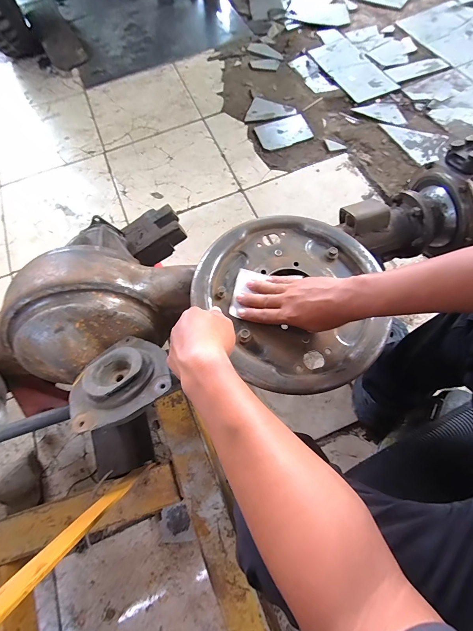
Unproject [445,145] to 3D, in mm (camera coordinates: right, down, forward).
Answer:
(698, -568, 971)

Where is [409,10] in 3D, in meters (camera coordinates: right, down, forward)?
(0.751, -1.319, 1.265)

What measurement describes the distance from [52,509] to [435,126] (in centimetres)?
154.7

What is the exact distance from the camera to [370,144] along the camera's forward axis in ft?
3.37

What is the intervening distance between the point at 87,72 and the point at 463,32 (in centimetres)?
155.4

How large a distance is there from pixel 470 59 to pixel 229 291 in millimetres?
1469

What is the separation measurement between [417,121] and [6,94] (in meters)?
1.66

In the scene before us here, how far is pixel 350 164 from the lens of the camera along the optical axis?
991mm

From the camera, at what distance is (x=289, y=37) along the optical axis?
1256 mm

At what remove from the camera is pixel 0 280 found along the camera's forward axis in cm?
91.9

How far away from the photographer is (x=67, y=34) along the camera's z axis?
1.22 meters

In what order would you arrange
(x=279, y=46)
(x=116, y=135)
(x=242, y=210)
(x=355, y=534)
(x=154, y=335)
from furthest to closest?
(x=279, y=46) → (x=116, y=135) → (x=242, y=210) → (x=154, y=335) → (x=355, y=534)

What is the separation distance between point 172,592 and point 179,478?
11.08 inches

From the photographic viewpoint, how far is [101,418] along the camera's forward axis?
1.149 feet

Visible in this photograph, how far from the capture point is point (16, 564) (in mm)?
516

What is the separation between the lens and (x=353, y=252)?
478 mm

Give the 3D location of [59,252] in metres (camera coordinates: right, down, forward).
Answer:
(-0.271, -0.096, 0.445)

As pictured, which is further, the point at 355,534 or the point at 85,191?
the point at 85,191

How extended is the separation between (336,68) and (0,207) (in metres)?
1.38

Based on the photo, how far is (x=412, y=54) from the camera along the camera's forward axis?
1179 millimetres

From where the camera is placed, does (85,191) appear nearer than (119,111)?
Yes

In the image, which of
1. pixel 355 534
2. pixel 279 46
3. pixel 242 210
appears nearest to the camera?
pixel 355 534

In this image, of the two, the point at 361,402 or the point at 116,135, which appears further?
the point at 116,135
